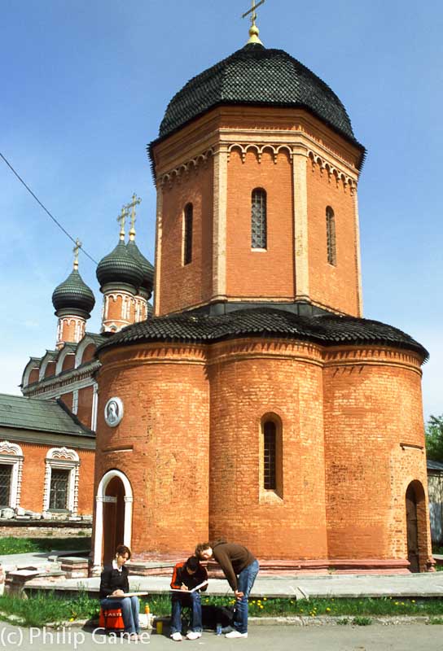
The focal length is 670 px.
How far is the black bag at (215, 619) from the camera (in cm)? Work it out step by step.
Opposite edges: (201, 618), (233, 618)
Real span ≈ 36.7 cm
Apparent span = 233 − 201 = 32 px
Distance from the camera = focal length × real span / apparent span = 670 × 36.7 / 32 = 768.4 cm
